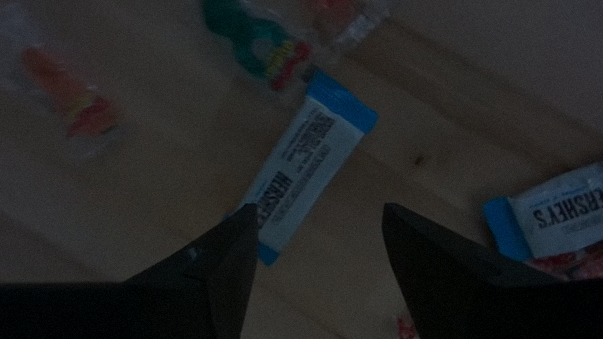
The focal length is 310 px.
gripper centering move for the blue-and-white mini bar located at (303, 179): left: 1 cm; up: 0 cm
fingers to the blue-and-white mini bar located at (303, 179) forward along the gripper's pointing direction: 3 cm
